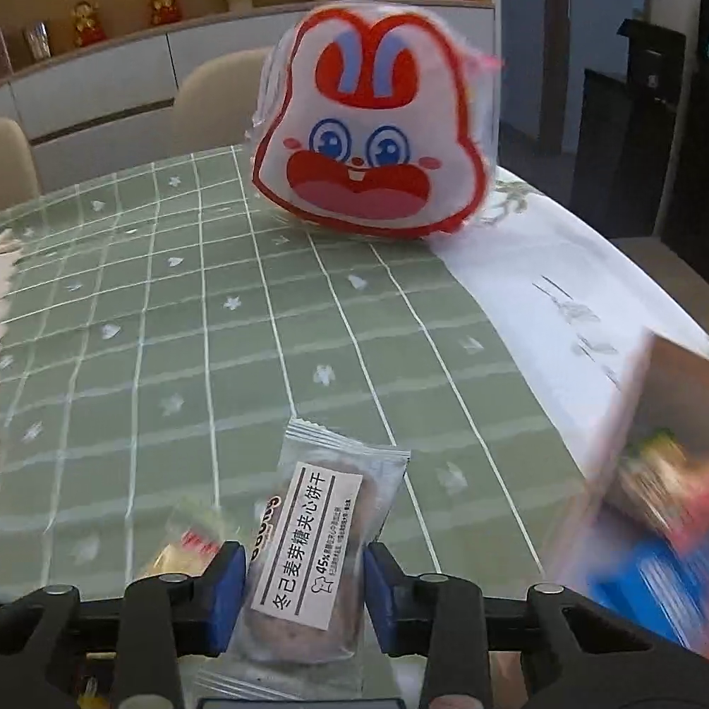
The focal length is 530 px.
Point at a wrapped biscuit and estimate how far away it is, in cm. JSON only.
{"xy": [305, 559], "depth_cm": 12.6}
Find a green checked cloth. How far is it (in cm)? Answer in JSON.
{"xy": [168, 347], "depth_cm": 37.0}
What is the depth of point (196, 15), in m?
1.109
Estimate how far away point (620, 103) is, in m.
1.498
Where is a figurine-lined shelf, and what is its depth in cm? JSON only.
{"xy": [125, 16], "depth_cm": 107.4}
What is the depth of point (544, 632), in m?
0.075
